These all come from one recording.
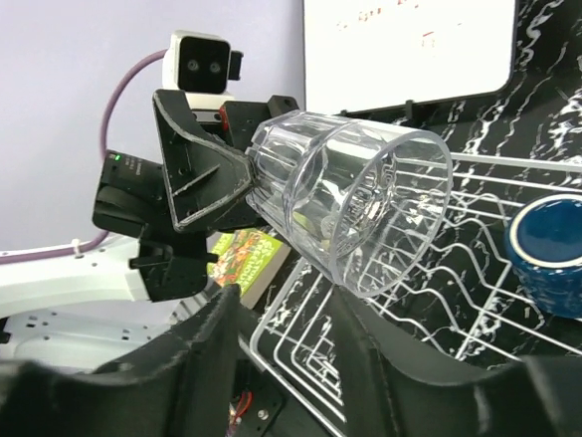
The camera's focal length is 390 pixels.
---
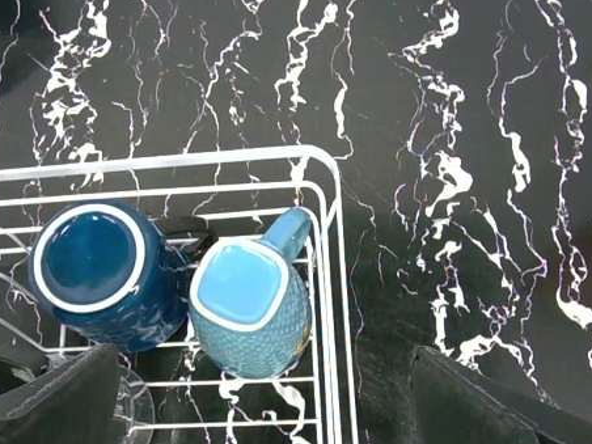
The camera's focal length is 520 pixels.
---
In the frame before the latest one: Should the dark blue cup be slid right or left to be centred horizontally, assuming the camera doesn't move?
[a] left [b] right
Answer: a
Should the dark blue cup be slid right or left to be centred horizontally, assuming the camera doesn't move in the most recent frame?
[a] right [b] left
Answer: a
